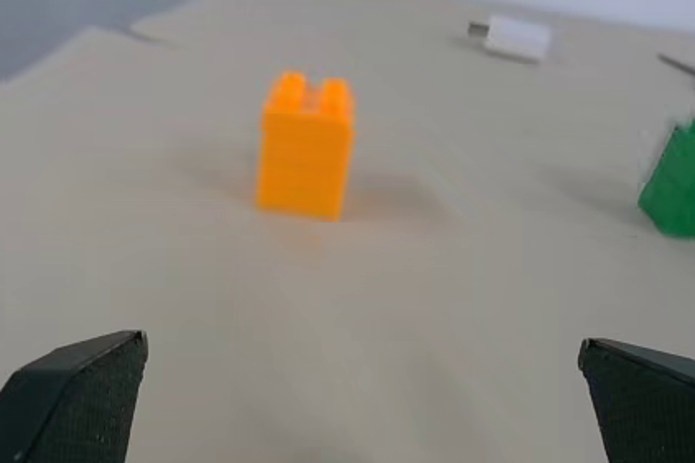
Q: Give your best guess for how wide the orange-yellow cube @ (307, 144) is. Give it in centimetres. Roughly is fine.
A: 3 cm.
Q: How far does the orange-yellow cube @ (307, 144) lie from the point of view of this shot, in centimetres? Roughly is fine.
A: 22 cm.
